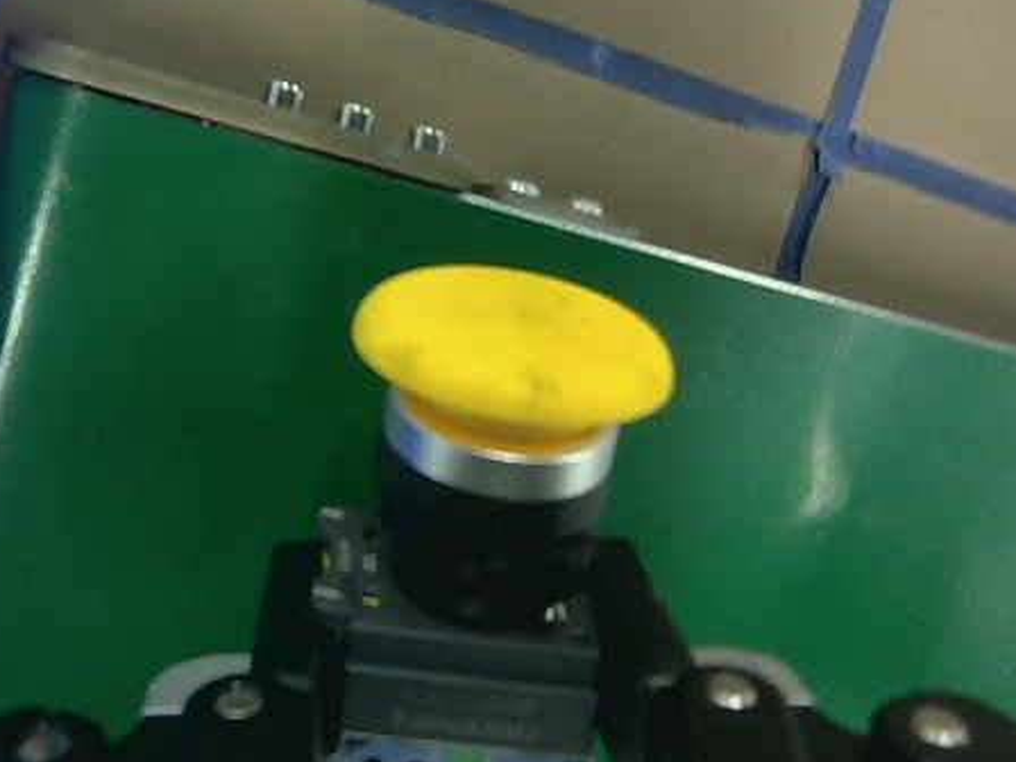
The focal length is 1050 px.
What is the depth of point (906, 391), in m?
0.23
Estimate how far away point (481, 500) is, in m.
0.13
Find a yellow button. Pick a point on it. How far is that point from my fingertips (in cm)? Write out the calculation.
Where the fingertips would meet: at (450, 608), depth ≈ 16.0 cm
Yellow button: at (515, 357), depth ≈ 14.0 cm
Ahead = object depth - fingertip depth = 14.0 - 16.0 = -2.0 cm
Right of the fingertips ≈ 0.7 cm
Down from the fingertips ≈ -4.1 cm
Total distance = √(ahead² + right² + down²) = √((-2.0)² + 0.7² + (-4.1)²) = 4.6 cm
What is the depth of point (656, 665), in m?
0.12
